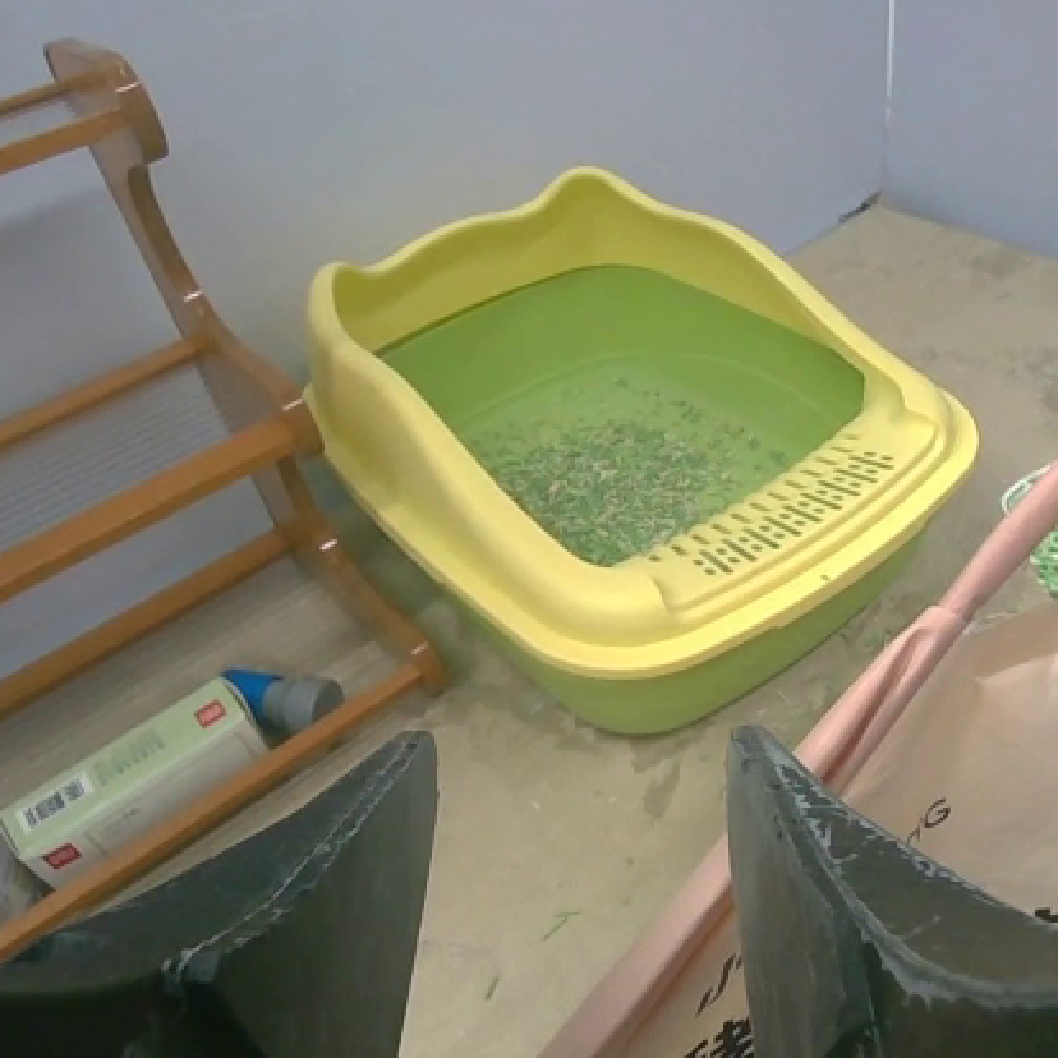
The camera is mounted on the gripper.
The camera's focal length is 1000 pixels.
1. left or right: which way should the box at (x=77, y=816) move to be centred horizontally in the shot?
right
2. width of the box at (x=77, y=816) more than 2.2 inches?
no
